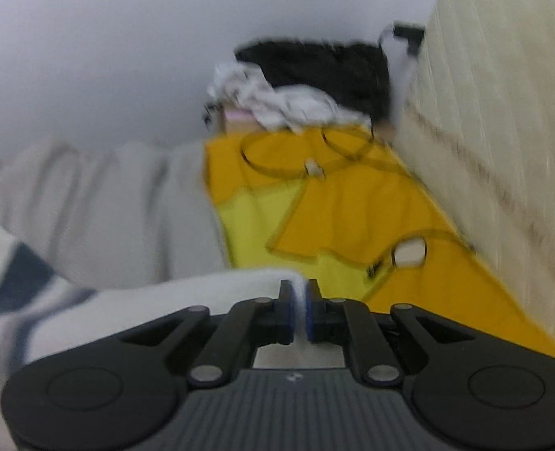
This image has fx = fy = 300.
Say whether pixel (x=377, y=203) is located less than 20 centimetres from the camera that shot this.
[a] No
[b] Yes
[a] No

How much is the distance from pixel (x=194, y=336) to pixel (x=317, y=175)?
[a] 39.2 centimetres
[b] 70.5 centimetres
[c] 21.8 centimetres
[a] 39.2 centimetres

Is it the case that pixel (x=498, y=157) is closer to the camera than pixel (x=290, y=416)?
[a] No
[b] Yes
[a] No

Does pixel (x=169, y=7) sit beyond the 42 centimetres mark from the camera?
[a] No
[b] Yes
[b] Yes

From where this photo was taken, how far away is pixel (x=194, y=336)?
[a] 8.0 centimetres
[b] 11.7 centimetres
[a] 8.0 centimetres

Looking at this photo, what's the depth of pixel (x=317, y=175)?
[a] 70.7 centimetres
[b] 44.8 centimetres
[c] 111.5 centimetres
[b] 44.8 centimetres

